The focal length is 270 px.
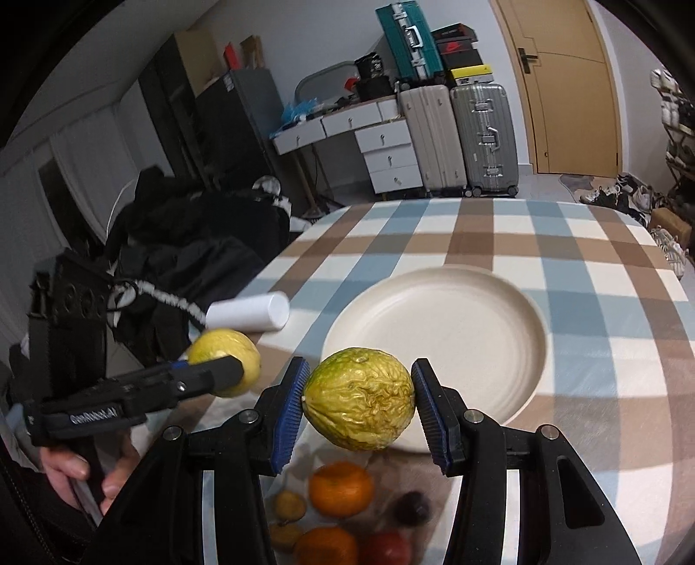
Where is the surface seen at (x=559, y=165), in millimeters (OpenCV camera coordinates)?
(1605, -1092, 1499)

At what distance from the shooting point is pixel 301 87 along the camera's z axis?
1.64 meters

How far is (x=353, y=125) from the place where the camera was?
1.46 meters

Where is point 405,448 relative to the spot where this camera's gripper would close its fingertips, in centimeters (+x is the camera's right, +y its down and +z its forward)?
(2.7, 5.8, 2.2)

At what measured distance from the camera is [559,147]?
4.594ft

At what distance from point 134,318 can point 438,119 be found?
5.714 feet

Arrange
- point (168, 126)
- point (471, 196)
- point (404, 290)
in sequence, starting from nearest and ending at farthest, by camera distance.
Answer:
point (404, 290)
point (471, 196)
point (168, 126)

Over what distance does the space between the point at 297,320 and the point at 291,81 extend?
235.2 cm

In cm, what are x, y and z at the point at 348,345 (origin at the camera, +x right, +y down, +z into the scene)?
(-1.2, 4.4, 26.1)

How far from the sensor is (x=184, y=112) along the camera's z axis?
5.419ft

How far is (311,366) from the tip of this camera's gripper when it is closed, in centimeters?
15.1

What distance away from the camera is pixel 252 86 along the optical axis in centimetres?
144.9

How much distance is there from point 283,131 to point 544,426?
2.04m

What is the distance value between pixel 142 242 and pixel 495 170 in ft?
5.83

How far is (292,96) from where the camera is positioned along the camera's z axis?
1743 mm

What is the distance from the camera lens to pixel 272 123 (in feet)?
5.62

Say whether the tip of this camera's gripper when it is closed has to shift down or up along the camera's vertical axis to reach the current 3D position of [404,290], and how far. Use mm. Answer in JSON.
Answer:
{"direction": "up", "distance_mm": 47}

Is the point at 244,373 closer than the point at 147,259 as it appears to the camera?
Yes

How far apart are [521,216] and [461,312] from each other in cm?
25.7

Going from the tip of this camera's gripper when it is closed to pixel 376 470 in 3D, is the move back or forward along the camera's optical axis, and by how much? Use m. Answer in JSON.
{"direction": "forward", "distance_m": 0.038}

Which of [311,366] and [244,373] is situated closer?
[244,373]

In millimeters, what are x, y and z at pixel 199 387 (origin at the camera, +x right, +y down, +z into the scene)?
(-92, 50, 126)

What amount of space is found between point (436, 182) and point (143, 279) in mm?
1659

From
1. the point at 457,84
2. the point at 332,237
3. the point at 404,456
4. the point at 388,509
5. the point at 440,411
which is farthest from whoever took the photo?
the point at 457,84

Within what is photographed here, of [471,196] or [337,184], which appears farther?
[337,184]

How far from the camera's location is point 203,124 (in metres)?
1.60

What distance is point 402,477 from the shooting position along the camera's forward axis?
0.518ft
